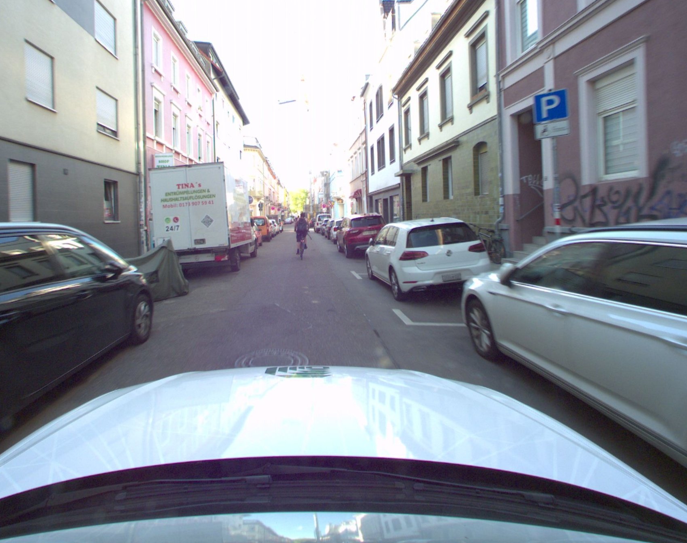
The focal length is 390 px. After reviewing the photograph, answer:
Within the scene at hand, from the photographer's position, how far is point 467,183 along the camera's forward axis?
1354 cm

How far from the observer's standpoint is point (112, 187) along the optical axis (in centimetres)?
1244

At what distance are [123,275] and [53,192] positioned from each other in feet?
22.0

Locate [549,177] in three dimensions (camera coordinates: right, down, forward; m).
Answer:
(4.49, -2.11, 9.22)

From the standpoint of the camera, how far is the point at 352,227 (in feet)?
49.4

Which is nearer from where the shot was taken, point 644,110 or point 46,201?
point 644,110

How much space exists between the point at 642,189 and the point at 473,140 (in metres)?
6.51

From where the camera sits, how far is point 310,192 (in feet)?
218

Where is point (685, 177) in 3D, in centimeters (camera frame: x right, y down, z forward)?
(487, -139, 627)

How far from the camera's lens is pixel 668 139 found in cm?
643

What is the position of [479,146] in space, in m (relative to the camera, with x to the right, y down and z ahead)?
(4.27, -3.98, 12.84)

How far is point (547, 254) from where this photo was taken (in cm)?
359

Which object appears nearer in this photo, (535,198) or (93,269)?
(93,269)

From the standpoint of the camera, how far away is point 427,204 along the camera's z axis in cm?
1773

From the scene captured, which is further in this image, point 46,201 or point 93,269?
point 46,201

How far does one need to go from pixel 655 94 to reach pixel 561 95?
1.84m

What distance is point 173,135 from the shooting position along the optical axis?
61.3ft

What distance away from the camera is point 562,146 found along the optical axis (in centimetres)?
870

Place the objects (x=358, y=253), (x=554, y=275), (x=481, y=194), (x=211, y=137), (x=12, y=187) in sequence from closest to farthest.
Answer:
(x=554, y=275), (x=12, y=187), (x=481, y=194), (x=358, y=253), (x=211, y=137)

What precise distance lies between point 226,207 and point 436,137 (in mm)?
9648

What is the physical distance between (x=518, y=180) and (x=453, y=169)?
12.9 ft

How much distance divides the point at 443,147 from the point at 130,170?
11787 mm

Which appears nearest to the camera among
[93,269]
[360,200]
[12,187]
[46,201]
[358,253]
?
[93,269]
